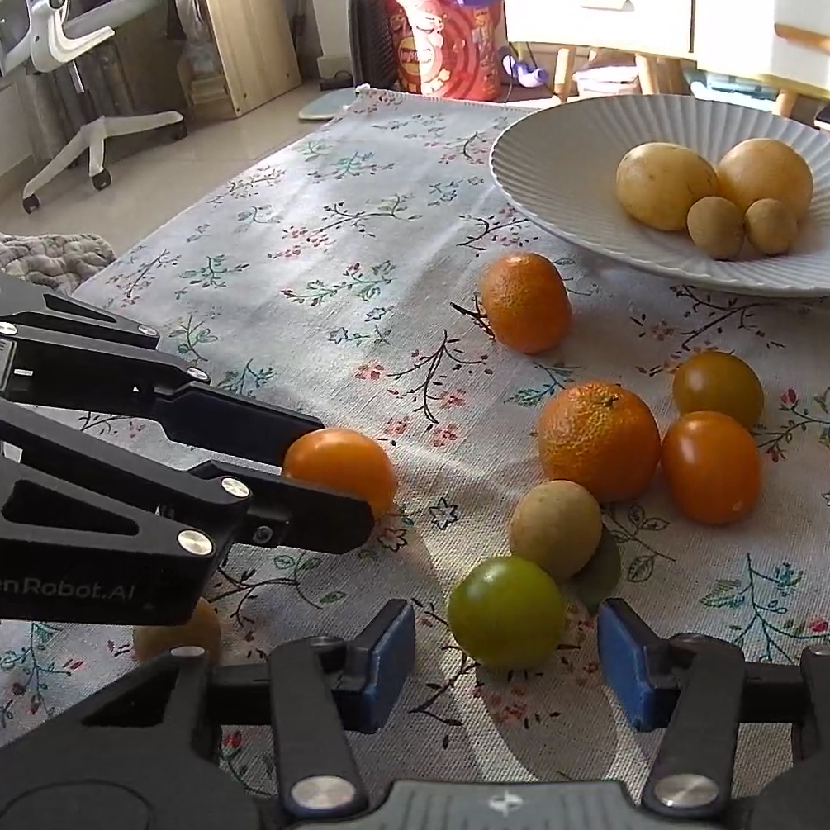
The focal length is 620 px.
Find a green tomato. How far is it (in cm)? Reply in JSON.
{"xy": [506, 611], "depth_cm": 14.4}
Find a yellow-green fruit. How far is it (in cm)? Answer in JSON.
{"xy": [557, 519], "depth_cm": 16.3}
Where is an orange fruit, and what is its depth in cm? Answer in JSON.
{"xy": [598, 436], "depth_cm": 17.2}
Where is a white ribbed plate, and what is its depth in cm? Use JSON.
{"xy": [557, 160], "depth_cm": 28.4}
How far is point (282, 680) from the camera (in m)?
0.083
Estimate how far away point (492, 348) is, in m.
0.237
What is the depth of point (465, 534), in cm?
18.4
